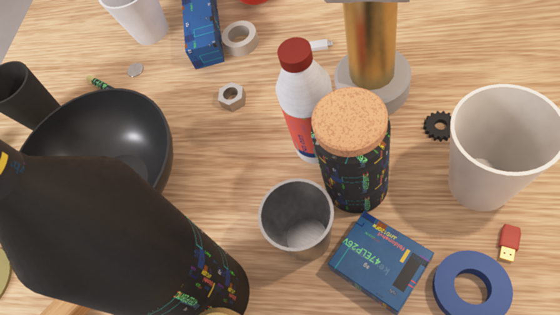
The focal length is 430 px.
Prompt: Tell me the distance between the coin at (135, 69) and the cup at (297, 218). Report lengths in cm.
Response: roughly 35.0 centimetres

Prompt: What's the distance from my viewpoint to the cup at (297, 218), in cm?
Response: roughly 46.7 centimetres

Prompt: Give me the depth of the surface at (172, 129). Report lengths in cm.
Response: roughly 57.0 centimetres

